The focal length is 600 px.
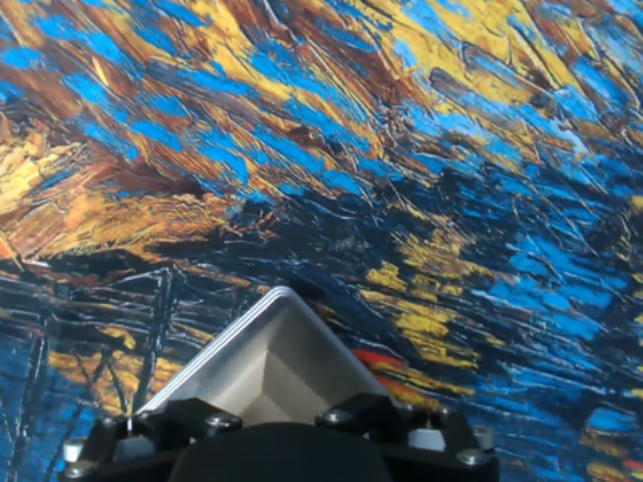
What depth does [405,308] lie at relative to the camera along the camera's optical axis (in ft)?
0.972

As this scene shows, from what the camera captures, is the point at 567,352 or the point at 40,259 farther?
the point at 567,352

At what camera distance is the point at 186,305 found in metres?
0.289

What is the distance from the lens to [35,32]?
273 millimetres

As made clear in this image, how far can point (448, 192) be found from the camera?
0.962ft

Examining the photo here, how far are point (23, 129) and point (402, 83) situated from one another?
17.9 centimetres

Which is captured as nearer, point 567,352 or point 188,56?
point 188,56

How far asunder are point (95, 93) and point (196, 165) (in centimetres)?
5.7

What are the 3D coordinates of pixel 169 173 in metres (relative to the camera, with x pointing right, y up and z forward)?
(-0.072, 0.032, 0.282)

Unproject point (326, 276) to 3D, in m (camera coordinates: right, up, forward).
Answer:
(0.002, -0.017, 0.293)

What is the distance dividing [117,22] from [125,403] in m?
0.181

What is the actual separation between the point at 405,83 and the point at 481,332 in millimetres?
125

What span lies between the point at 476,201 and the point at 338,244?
69 millimetres

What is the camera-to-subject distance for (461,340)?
29.9 cm

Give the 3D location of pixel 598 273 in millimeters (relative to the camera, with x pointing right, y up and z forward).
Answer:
(133, -16, 301)

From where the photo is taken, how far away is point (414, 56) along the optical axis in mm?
287

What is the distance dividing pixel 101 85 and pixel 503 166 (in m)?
0.193

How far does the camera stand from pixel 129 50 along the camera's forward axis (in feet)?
0.906

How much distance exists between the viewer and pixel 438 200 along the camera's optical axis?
0.293 metres

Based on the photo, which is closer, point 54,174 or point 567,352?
point 54,174

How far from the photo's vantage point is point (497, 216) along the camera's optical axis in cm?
29.6
